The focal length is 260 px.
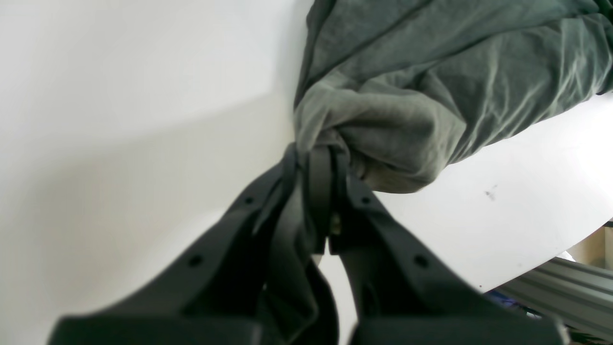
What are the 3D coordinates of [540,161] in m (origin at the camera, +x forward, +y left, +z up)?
(0.267, -0.238, 0.014)

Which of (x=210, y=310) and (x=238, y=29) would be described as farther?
(x=238, y=29)

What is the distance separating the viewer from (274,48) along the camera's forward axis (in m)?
0.20

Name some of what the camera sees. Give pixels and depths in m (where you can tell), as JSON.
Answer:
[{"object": "t-shirt", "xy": [407, 96]}, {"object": "table", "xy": [120, 120], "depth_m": 0.175}]

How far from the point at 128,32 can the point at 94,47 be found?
0.078 feet

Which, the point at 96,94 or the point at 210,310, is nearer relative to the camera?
the point at 210,310

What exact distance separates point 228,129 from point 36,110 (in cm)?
12.0

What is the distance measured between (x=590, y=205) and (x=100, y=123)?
0.48 metres

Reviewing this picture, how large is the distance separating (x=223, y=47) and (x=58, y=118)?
117 mm

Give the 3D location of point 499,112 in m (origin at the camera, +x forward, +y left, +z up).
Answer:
(0.200, -0.145, 0.048)

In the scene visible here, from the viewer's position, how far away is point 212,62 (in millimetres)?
188

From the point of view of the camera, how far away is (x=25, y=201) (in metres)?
0.16

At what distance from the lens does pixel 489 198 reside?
0.25 m

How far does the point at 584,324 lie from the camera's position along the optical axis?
0.30 metres

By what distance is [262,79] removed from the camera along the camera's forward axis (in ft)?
0.65

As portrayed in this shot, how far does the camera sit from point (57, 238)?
16.8 centimetres

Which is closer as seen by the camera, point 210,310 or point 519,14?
point 210,310

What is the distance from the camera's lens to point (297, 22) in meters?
0.20
